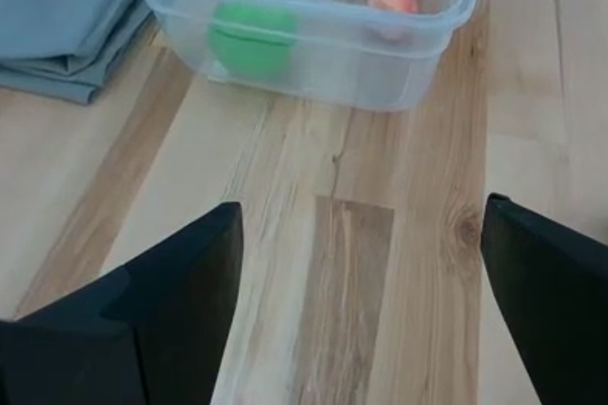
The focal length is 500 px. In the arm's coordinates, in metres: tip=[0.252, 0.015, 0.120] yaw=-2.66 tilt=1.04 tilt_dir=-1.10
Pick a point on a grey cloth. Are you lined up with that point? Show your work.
Grey cloth: at (44, 38)
Where the gripper would land if it went straight down: (330, 379)
Gap right in the image ≈ -0.169 m
Gap up in the image ≈ 0.178 m
Image right, in the arm's axes = (cos(yaw), sin(yaw)) = (cos(-2.66), sin(-2.66)) = (-0.886, -0.463)
Image up, in the arm's axes = (-sin(yaw), cos(yaw)) = (0.463, -0.886)
Move = gap right × image right + gap up × image up = -0.169 × (-0.886, -0.463) + 0.178 × (0.463, -0.886) = (0.232, -0.079) m
Goal = tip + move = (0.252, 0.015) + (0.232, -0.079) = (0.484, -0.064) m
Distance to move = √(0.232² + (-0.079)²) = 0.245 m
Lined up (within 0.02 m)? 0.245 ≥ 0.02, so no
